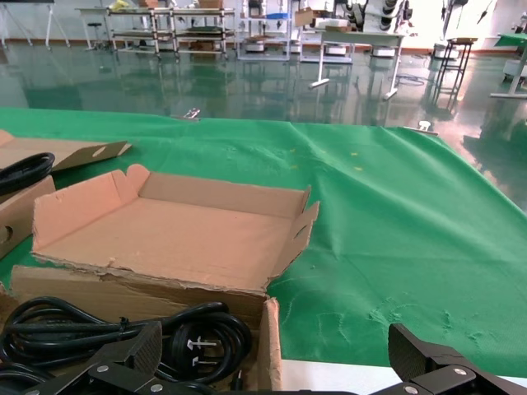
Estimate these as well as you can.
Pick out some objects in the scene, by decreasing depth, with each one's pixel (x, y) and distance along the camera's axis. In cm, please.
1. black stool: [98, 44], 508.8 cm
2. metal shelf rack: [153, 33], 481.9 cm
3. metal shelf rack: [244, 19], 462.1 cm
4. metal shelf rack: [219, 15], 445.1 cm
5. black stool: [467, 43], 378.4 cm
6. metal shelf rack: [313, 34], 350.9 cm
7. open cardboard box: [305, 16], 325.1 cm
8. white folding table: [352, 38], 305.6 cm
9. black power cable: [23, 174], 37.0 cm
10. open cardboard box: [16, 208], 35.4 cm
11. open cardboard box: [141, 243], 32.9 cm
12. black power cable: [203, 344], 23.5 cm
13. black power cable: [16, 372], 21.7 cm

